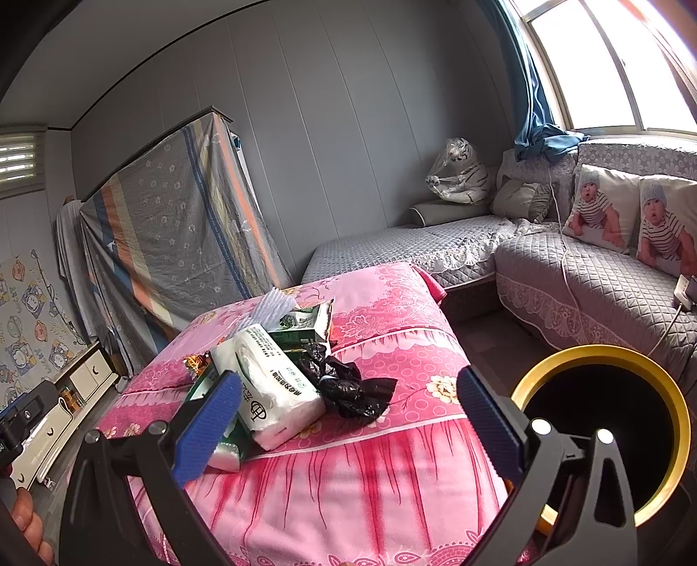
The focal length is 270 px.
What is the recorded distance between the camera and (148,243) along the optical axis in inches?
56.82

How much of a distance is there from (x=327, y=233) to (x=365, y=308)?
1.63 meters

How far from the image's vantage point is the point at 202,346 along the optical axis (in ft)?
1.89

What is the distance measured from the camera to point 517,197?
1337 millimetres

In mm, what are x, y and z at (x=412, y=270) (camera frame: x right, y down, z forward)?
(177, -71, 728)

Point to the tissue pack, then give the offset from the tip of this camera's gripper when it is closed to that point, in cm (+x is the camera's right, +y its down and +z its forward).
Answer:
(278, 391), offset (-7.3, 6.1, 12.6)

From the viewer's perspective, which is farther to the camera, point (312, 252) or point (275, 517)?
point (312, 252)

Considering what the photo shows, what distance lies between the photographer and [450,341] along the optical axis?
39.3cm

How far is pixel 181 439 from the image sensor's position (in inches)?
2.48

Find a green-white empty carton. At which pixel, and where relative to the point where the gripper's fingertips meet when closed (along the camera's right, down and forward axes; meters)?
[304, 325], offset (-0.070, 0.008, 0.283)

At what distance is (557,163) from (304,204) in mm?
1806

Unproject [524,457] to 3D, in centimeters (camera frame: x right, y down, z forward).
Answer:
(5.0, 4.6, 5.4)

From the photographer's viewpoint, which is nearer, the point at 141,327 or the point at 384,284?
the point at 384,284

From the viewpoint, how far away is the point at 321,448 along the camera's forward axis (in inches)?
9.39

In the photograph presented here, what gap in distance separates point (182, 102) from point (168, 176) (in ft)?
3.15

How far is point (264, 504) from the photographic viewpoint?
0.18 meters

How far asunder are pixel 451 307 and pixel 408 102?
1.66 meters

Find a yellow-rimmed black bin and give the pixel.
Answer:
(606, 392)

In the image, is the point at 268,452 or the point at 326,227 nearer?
the point at 268,452

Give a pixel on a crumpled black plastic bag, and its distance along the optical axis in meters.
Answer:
(348,387), 0.274 meters

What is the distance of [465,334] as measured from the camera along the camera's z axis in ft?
4.05

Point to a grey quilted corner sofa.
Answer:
(588,278)
